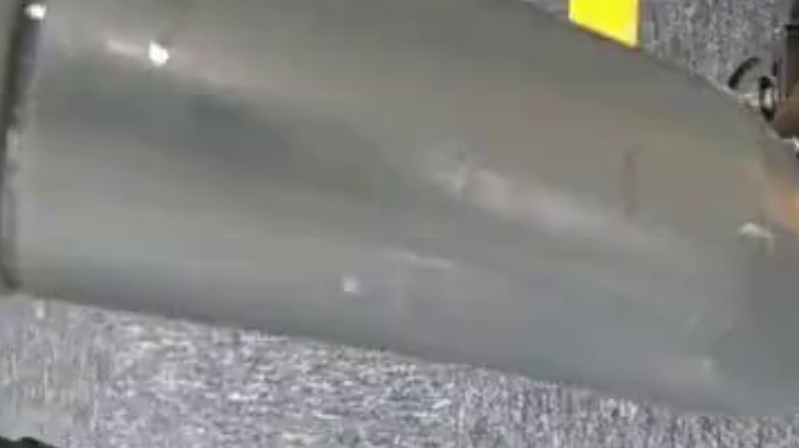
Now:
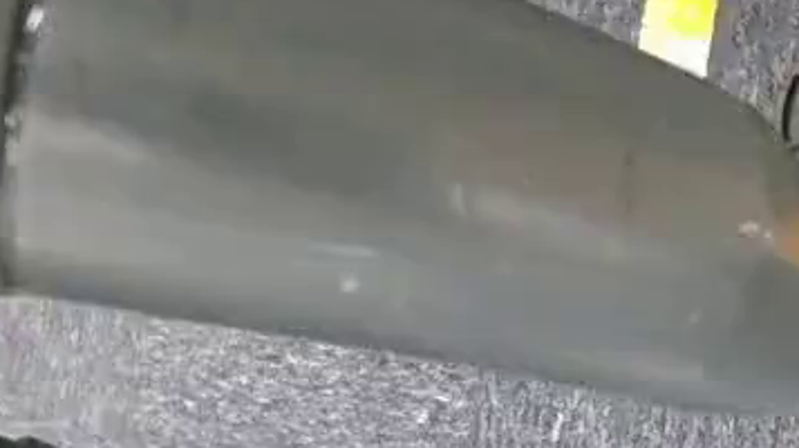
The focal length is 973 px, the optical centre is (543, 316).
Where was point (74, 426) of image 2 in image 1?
out of view
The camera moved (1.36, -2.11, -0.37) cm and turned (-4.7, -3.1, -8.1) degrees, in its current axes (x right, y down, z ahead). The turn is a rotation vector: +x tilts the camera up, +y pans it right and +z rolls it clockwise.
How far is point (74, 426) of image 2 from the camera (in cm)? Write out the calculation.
Match in image 1: out of view, so can't triangulate
Depth by eye ≈ 108.8 cm
